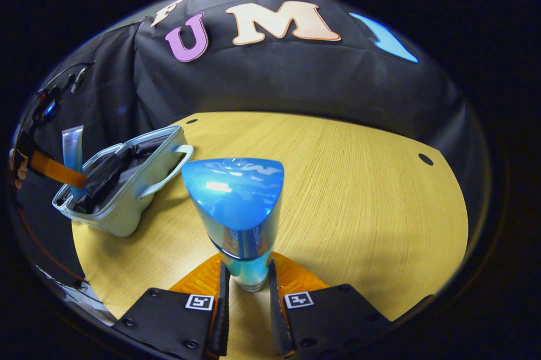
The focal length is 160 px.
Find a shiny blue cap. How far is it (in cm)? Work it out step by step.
Location: (235, 185)
Edges: (197, 208), (278, 208)
Apparent size = 278 − 197 = 81 px
Real size ≈ 3.2 cm
Depth = focal length × real size ÷ apparent size = 160 × 3.2 ÷ 81 = 6.3 cm
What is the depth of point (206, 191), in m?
0.06
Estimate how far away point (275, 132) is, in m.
0.41
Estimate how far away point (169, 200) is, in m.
0.28
